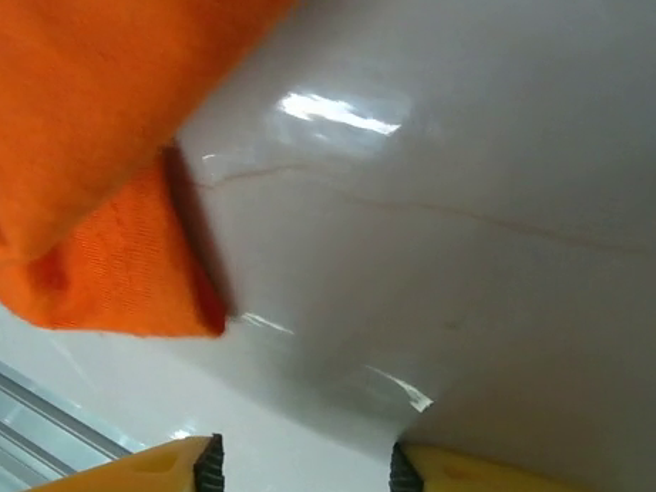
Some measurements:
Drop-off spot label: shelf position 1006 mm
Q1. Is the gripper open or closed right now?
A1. The gripper is open, with a gap between its two fingers.

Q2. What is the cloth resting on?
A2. The cloth is resting on a shiny, pale surface.

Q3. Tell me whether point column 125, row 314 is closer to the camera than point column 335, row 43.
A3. no

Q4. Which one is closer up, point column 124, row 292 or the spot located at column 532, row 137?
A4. the spot located at column 532, row 137

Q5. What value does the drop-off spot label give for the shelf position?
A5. 1006 mm

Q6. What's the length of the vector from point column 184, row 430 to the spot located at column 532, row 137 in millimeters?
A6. 95mm

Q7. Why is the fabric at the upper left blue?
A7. It isn't blue; it's orange.

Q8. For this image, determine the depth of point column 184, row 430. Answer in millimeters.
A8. 119mm

